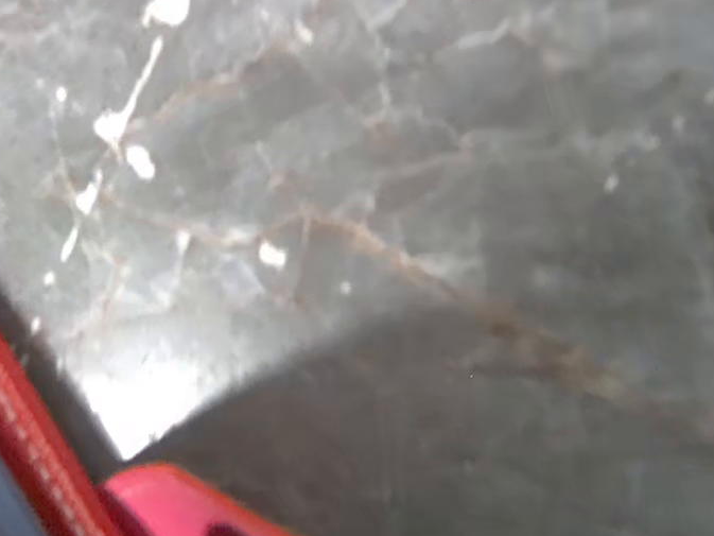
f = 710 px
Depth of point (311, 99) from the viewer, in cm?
Maybe 8.8 cm.
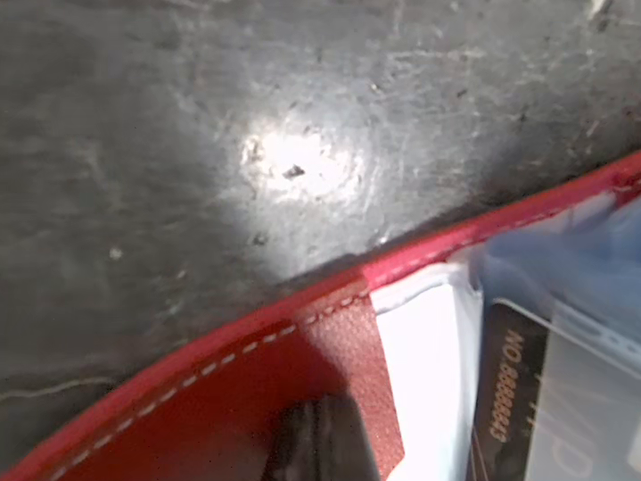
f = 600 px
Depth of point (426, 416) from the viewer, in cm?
Maybe 11.1 cm.
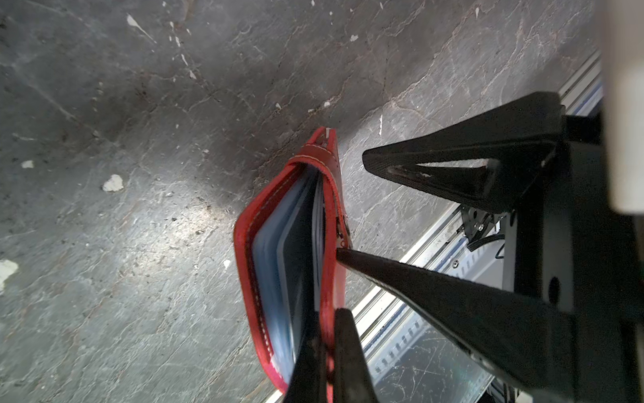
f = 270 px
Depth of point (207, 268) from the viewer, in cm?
Maybe 16.4 cm.
